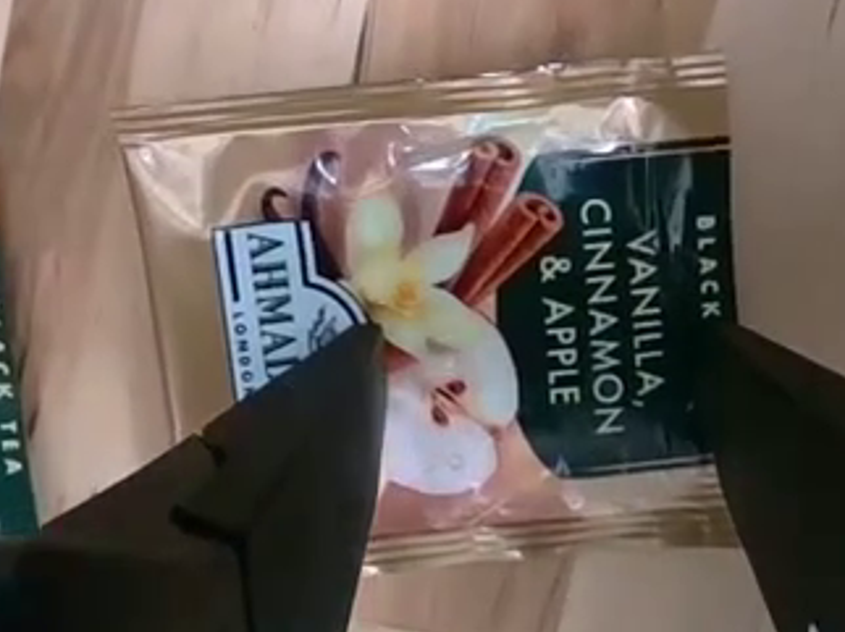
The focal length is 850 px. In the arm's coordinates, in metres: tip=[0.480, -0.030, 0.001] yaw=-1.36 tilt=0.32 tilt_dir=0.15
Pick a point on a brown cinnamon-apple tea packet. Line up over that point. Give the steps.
Brown cinnamon-apple tea packet: at (489, 211)
Going straight down, the gripper lands at: (561, 352)
Error right in the picture: about -0.009 m
Error up in the picture: about 0.018 m
Picture right, in the arm's axes = (cos(yaw), sin(yaw)) = (cos(-1.36), sin(-1.36)) = (0.209, -0.978)
Picture up, in the arm's axes = (-sin(yaw), cos(yaw)) = (0.978, 0.209)
Move = error right * picture right + error up * picture up = -0.009 * (0.209, -0.978) + 0.018 * (0.978, 0.209) = (0.016, 0.013) m
New position = tip + move = (0.480, -0.030) + (0.016, 0.013) = (0.496, -0.017) m
Length of the move = sqrt(0.016^2 + 0.013^2) = 0.021 m
Already lined up (within 0.02 m)? 0.021 >= 0.02, so no
